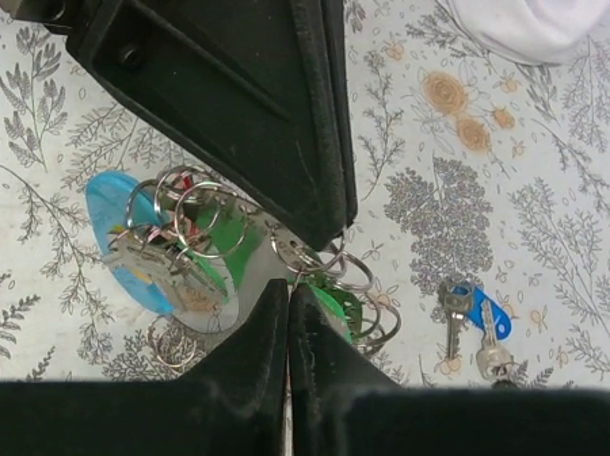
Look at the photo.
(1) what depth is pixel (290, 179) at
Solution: 140 millimetres
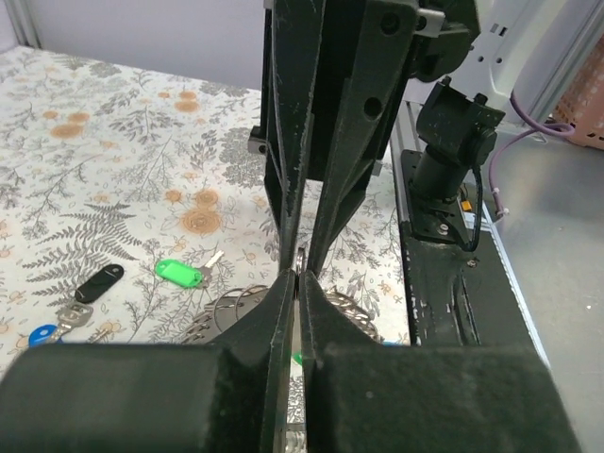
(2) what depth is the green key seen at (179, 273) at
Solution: 356 millimetres
